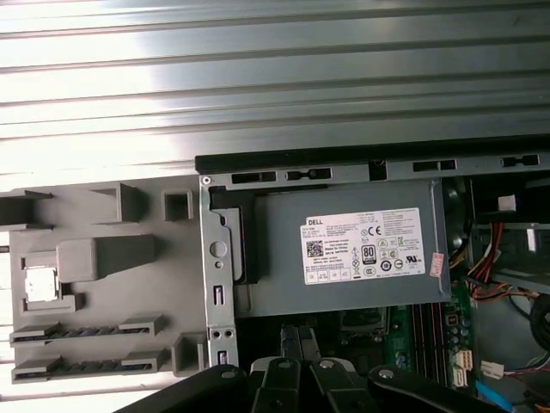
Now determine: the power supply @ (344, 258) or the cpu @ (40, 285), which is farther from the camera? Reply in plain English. From the camera's viewpoint, the farther of the power supply @ (344, 258) and the cpu @ (40, 285) is the cpu.
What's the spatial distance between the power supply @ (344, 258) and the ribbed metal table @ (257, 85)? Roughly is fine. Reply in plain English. A string stretched from the power supply @ (344, 258) to the ribbed metal table @ (257, 85) would measure 246 mm.
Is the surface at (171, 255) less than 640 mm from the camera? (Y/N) Y
